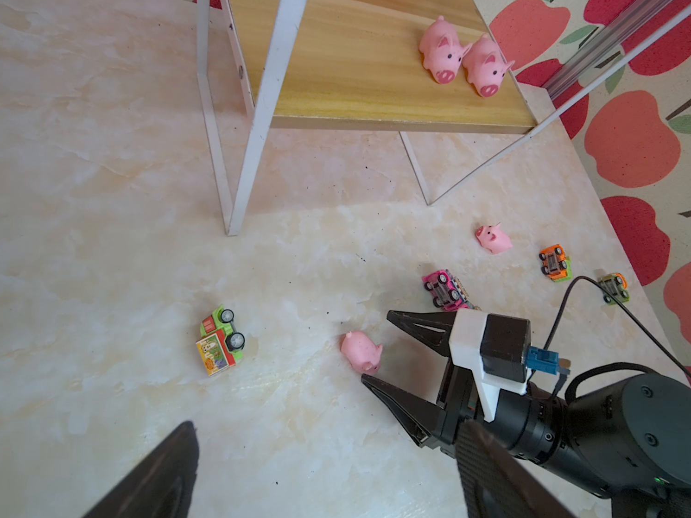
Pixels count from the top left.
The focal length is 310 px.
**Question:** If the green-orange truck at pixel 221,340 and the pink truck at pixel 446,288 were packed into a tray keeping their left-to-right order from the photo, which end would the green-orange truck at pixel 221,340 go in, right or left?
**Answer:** left

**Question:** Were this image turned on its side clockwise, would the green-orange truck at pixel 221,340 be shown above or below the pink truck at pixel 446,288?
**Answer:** above

